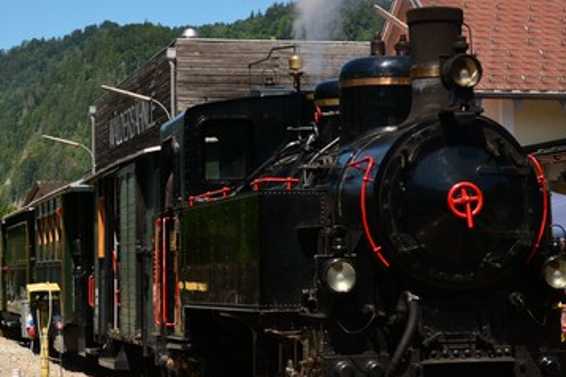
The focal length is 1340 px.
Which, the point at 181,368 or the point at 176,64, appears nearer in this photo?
the point at 181,368

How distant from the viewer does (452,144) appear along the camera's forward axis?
9.58 metres

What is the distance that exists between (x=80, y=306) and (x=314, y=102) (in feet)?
26.6

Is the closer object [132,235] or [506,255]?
[506,255]

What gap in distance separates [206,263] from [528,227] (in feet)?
9.09

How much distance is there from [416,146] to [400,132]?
7.2 inches

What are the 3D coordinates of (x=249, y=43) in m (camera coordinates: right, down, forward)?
(-1.00, -4.37, 40.44)

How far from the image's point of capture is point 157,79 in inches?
1691

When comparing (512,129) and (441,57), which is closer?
(441,57)

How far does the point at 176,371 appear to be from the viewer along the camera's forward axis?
13.0 metres

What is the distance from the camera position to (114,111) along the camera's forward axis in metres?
52.1

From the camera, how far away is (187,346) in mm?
11881

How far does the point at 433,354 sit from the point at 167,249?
3.94 m

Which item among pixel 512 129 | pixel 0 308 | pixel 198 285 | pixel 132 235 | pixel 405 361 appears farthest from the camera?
pixel 0 308

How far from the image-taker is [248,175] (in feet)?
40.1

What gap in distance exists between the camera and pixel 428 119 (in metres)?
9.67

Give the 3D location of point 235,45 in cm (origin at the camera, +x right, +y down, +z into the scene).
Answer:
(-141, -427, 3996)

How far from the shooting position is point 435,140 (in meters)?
9.52

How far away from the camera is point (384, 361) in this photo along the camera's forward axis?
9.24 m

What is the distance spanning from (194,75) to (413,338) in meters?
30.9

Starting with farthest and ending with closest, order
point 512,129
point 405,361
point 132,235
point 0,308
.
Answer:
point 0,308 → point 512,129 → point 132,235 → point 405,361

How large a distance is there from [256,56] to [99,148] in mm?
18353

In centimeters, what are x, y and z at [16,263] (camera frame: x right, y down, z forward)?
(-535, 151, 2739)
